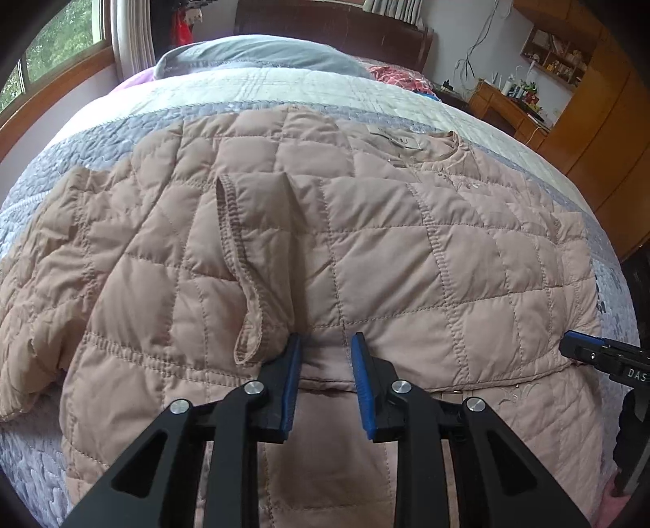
the point at (299, 450) camera distance: 8 cm
distance between the point at (255, 84) and the point at (307, 387): 38 cm
the point at (294, 161) depth (from camera): 16 cm
the point at (294, 161) to the point at (162, 330) straight line: 13 cm
camera-to-point at (307, 387) distance: 10 cm
farther object (the point at (255, 84) | the point at (465, 108)): the point at (465, 108)
the point at (465, 108) to the point at (327, 370) straight line: 303 cm
